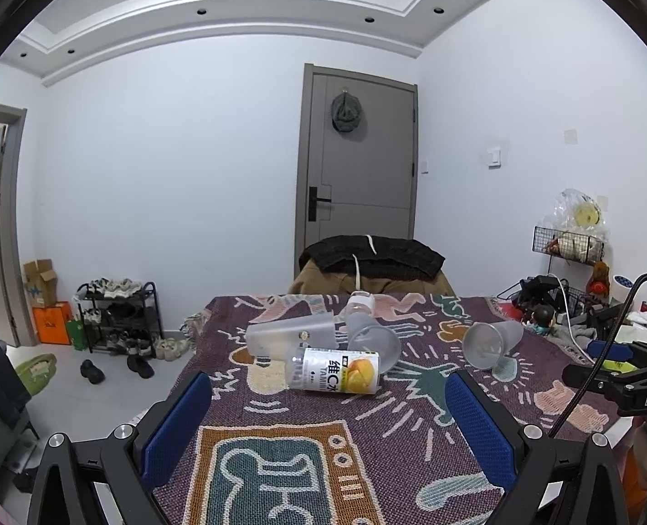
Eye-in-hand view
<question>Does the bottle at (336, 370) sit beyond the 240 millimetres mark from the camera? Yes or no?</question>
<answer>Yes.</answer>
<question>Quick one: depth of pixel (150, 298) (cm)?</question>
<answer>Approximately 172.8 centimetres.</answer>
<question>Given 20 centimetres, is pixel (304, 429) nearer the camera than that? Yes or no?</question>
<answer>No.</answer>
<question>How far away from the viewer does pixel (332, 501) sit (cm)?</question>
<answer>That's 19.3 centimetres.</answer>
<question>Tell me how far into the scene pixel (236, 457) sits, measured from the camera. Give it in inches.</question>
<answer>Maybe 9.5 inches.</answer>
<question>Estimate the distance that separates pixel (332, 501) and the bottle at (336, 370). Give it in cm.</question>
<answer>Around 18.0 centimetres.</answer>
